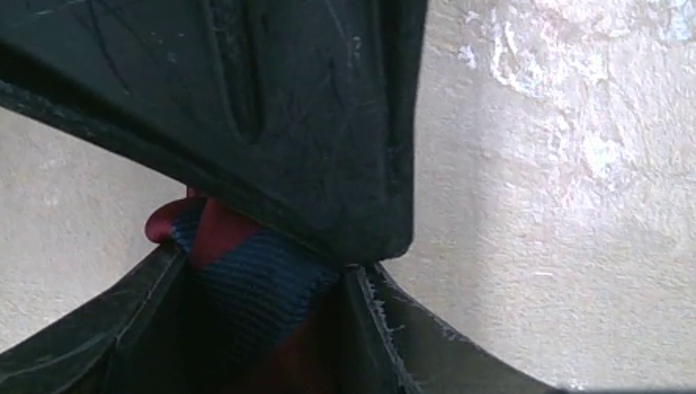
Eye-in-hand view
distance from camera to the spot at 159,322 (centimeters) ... 10
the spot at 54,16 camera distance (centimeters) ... 8
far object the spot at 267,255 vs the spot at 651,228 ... spot at 651,228
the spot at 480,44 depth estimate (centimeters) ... 17
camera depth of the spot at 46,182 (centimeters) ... 16
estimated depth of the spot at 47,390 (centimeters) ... 7
